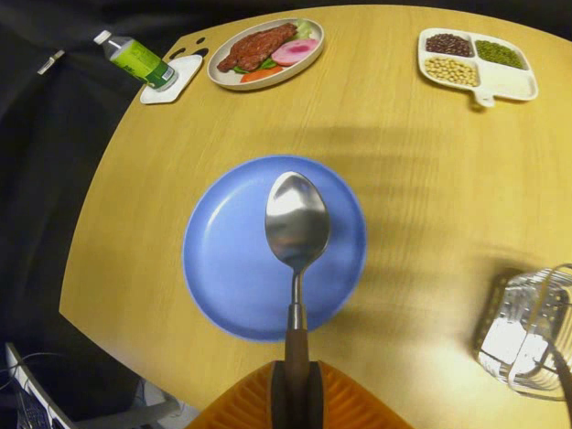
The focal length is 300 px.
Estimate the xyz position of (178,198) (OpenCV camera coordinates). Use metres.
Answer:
(-0.147, -0.029, 0.392)

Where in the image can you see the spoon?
(297, 219)

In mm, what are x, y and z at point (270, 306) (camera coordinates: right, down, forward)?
(-16, 104, 282)

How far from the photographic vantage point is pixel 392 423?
7.1 centimetres

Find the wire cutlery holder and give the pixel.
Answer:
(554, 325)

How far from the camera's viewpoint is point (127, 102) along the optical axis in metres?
0.896

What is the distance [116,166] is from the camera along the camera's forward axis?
19.46 inches

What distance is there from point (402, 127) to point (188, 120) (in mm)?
330

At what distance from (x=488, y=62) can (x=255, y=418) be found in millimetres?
459

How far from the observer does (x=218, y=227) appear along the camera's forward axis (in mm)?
337

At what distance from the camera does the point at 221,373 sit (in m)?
0.285

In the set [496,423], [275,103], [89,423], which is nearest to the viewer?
[496,423]

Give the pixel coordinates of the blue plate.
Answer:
(229, 265)

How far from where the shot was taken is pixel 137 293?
1.203 feet

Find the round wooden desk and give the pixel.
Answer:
(439, 174)

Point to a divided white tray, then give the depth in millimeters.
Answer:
(479,66), 278 millimeters

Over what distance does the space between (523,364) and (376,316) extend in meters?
0.143

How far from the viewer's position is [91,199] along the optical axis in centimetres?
49.3

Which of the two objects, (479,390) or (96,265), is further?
(96,265)

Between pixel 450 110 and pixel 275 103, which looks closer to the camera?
pixel 450 110

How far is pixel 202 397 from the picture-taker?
0.934ft

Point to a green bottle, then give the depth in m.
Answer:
(137, 59), 0.432 m

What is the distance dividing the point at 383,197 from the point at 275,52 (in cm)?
33.7
